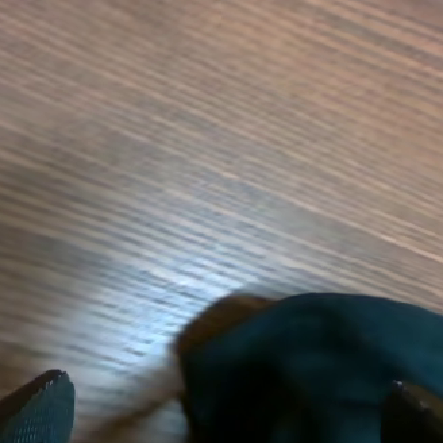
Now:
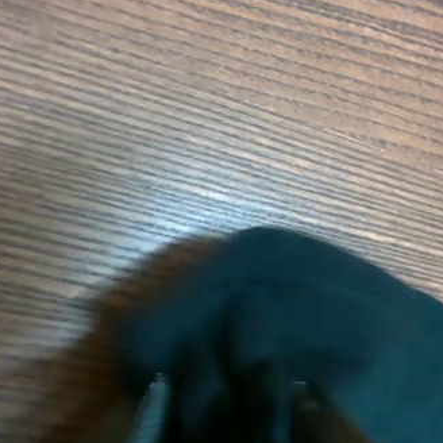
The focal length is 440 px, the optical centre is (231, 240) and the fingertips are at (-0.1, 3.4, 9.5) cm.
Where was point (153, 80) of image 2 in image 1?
[262, 97]
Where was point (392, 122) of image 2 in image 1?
out of view
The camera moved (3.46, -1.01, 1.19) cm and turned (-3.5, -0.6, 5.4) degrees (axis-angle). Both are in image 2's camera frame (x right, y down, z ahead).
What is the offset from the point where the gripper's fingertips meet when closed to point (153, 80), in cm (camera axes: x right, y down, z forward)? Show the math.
In image 1: (262, 97)
Lens distortion: small
With the camera's turn undone = (262, 97) rotated by (3.5, 0.6, -5.4) degrees = (252, 64)
Parallax in x = 252 − 153 = 99 px
Pixels from centre = 252 − 231 = 21 px
Depth = (focal length × move right − pixels from centre × move ahead) ÷ parallax = (440 × 3.46 − 21 × 1.19) ÷ 99 = (1522.4 − 24.99) ÷ 99 = 1497.41 ÷ 99 = 15.1 cm
Right of the camera = (x − centre x) × depth ÷ focal length = (153 − 231) × 15.1 ÷ 440 = -2.7 cm
Down from the camera = (y − centre y) × depth ÷ focal length = (80 − 240) × 15.1 ÷ 440 = -5.5 cm
From the fingertips = (right, down, depth) − fingertips = (-2.7, -5.5, 15.1) − (-0.1, 3.4, 9.5) = (-2.6, -8.9, 5.6) cm
Would the fingertips close on that exact spot? no
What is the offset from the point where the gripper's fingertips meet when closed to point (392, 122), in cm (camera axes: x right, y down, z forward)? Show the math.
In image 1: out of view, so can't triangulate
Depth ≈ 18.3 cm
Right of the camera = (x − centre x) × depth ÷ focal length = (392 − 231) × 18.3 ÷ 440 = 6.7 cm
Down from the camera = (y − centre y) × depth ÷ focal length = (122 − 240) × 18.3 ÷ 440 = -4.9 cm
From the fingertips = (right, down, depth) − fingertips = (6.7, -4.9, 18.3) − (-0.1, 3.4, 9.5) = (6.8, -8.3, 8.8) cm
Would the fingertips close on that exact spot? no
